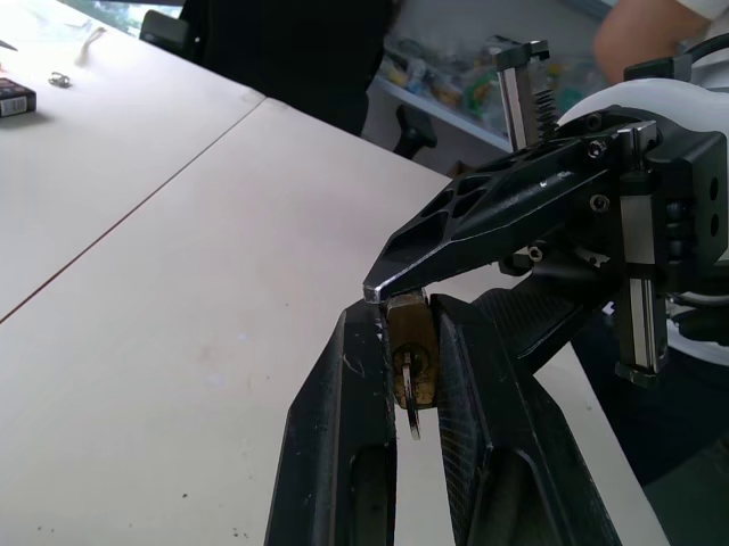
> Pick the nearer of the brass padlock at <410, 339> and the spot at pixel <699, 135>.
the brass padlock at <410, 339>
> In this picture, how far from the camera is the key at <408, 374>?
8.8 centimetres
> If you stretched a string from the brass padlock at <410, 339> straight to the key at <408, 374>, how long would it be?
0.7 centimetres
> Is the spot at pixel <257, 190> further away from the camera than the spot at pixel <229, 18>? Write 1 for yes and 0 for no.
0
